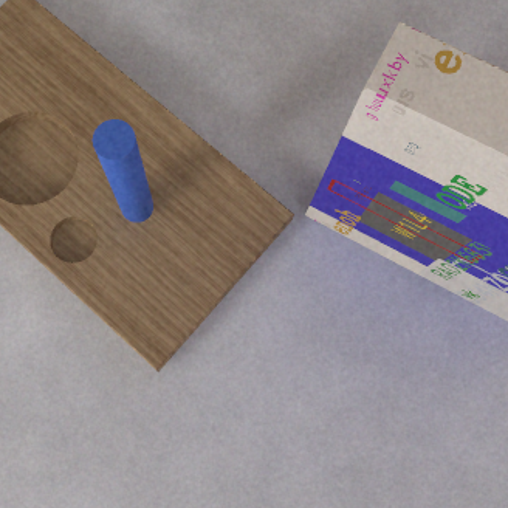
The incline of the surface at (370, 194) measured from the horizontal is 90°.
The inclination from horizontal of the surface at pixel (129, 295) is 0°.
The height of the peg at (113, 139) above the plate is 70 mm.
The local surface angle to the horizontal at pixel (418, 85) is 0°.
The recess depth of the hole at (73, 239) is 5 mm.
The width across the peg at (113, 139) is 12 mm.
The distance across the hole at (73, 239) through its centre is 17 mm.
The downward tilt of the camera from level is 78°.
